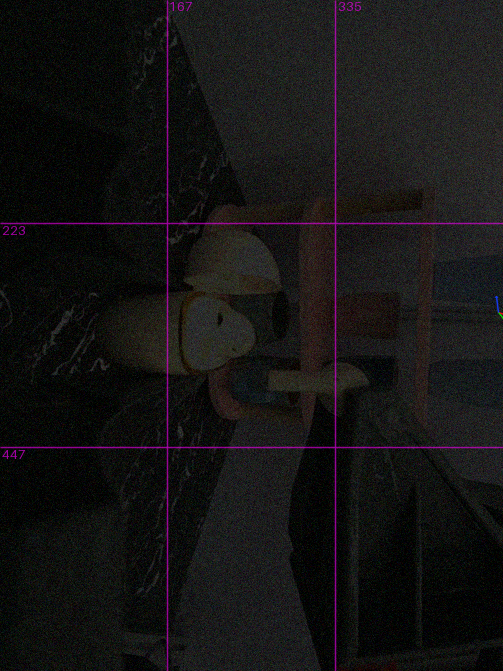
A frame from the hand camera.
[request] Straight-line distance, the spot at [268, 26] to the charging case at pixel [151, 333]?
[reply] ~0.643 metres
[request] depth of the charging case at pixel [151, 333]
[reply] ~0.100 metres
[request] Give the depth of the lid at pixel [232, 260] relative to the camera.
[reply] ~0.099 metres
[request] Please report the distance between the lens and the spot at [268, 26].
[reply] ~0.569 metres
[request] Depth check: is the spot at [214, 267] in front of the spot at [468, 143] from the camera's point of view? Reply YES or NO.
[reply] YES
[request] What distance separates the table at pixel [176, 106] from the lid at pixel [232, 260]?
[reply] ~0.620 metres
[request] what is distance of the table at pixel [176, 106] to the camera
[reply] ~0.613 metres
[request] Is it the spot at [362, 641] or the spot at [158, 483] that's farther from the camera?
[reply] the spot at [158, 483]
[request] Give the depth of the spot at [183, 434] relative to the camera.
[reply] ~0.673 metres
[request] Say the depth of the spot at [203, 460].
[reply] ~0.734 metres
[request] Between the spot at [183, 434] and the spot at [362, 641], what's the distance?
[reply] ~0.576 metres
